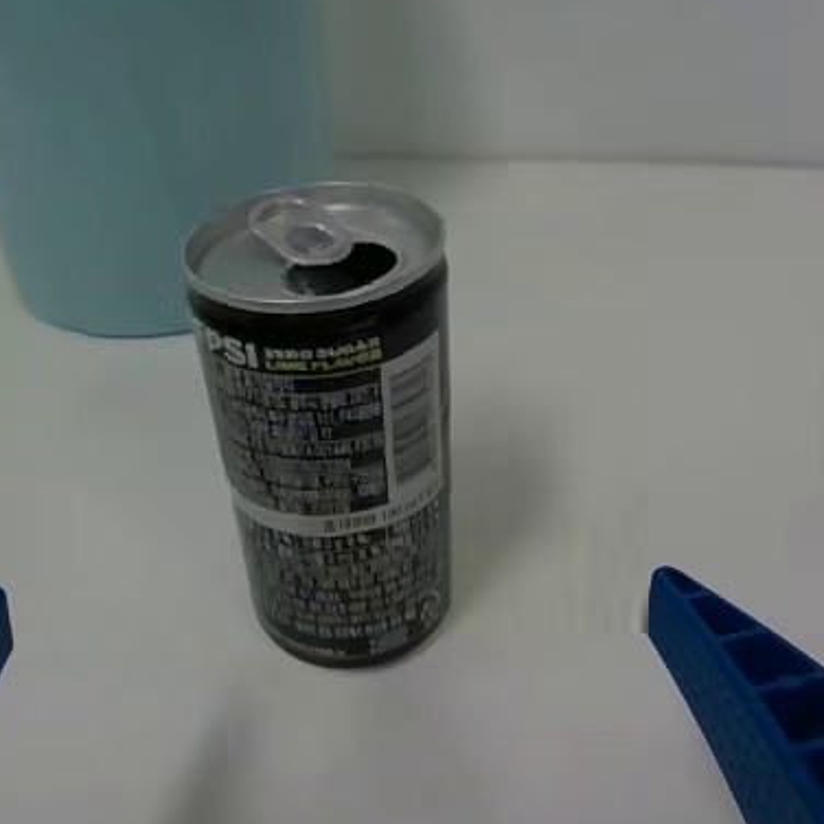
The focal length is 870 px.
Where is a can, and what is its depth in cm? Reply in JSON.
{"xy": [321, 430], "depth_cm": 16.1}
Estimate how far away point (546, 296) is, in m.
0.34
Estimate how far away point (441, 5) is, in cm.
42.7
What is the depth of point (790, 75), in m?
0.40
